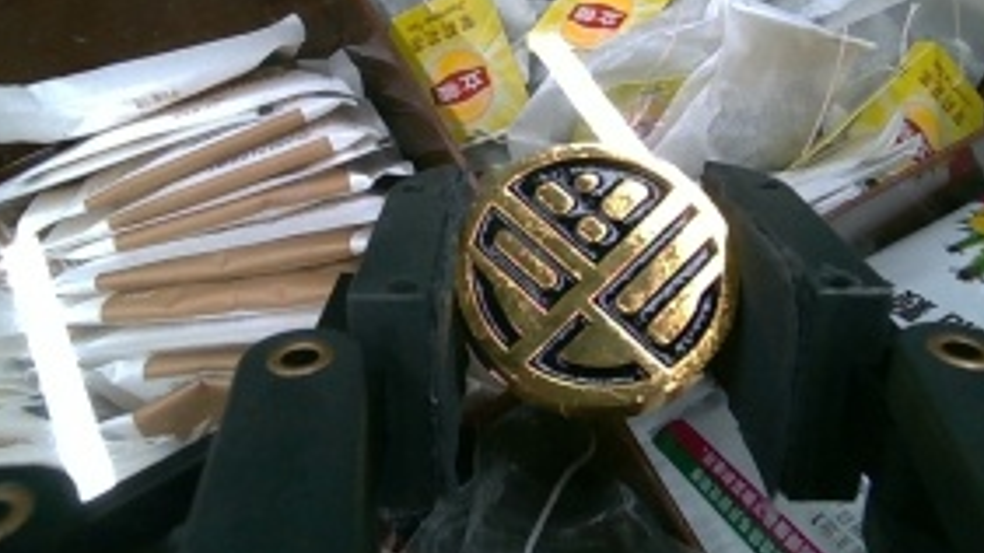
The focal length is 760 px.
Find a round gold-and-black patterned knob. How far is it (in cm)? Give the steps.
Location: (593, 267)
Edges: (597, 148), (597, 411)
Apparent size = 411 - 148 = 263 px
Physical size ≈ 3.1 cm
Depth = focal length × physical size / apparent size = 760 × 3.1 / 263 = 9.0 cm
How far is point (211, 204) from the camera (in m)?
0.142
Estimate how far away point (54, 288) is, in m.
0.129
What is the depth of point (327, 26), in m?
0.194
